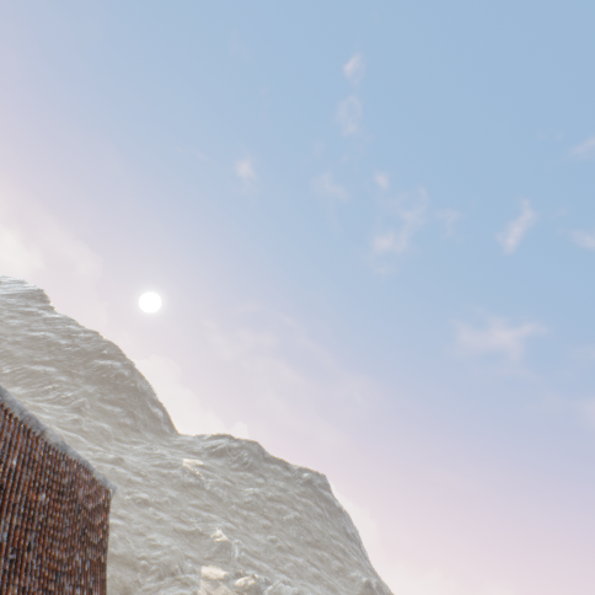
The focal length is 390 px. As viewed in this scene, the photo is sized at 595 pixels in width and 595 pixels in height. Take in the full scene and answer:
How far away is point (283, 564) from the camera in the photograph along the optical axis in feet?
218

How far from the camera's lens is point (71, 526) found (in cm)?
1011

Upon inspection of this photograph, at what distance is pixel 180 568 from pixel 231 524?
2609 cm

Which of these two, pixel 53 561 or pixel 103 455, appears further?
pixel 103 455

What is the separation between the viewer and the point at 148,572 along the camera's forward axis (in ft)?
138

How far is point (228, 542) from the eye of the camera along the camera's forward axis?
196 ft

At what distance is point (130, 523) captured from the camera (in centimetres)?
5035

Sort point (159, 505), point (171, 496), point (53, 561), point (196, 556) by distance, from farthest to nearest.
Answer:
1. point (171, 496)
2. point (159, 505)
3. point (196, 556)
4. point (53, 561)

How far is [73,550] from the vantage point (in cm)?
995

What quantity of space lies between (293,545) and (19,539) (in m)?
83.1

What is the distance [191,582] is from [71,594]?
4271 centimetres

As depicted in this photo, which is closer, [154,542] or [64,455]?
[64,455]

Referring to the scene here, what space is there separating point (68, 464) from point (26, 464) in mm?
1983

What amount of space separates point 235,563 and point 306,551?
2880 cm

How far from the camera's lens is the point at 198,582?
148 ft

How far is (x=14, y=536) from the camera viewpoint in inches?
303

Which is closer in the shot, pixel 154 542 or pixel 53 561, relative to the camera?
pixel 53 561

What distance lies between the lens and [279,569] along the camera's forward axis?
63830 mm

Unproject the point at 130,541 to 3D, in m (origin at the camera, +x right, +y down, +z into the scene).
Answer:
(-19.39, 28.46, 45.41)

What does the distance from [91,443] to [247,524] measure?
3371 centimetres

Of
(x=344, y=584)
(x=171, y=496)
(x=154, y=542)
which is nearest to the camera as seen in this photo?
(x=154, y=542)

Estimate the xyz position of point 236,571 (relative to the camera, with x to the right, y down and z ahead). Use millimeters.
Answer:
(-8386, 37517, 53585)

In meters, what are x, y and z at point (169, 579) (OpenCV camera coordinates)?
(-13.95, 30.65, 42.37)
